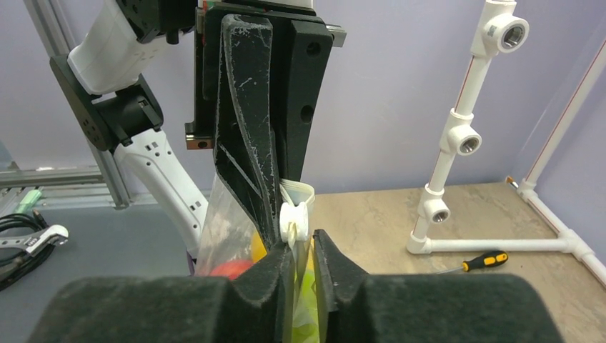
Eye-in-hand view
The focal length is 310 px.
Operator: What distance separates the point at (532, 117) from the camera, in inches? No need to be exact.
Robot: Roughly 31 in from the viewpoint.
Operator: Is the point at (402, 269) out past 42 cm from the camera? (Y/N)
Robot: Y.
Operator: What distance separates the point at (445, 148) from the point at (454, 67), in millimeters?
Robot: That's roughly 290 mm.
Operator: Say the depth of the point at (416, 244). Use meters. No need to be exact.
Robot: It's roughly 0.63 m from the lens.
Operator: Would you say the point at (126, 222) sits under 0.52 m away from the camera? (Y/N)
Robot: N.
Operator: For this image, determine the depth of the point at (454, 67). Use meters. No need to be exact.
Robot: 0.67 m from the camera.
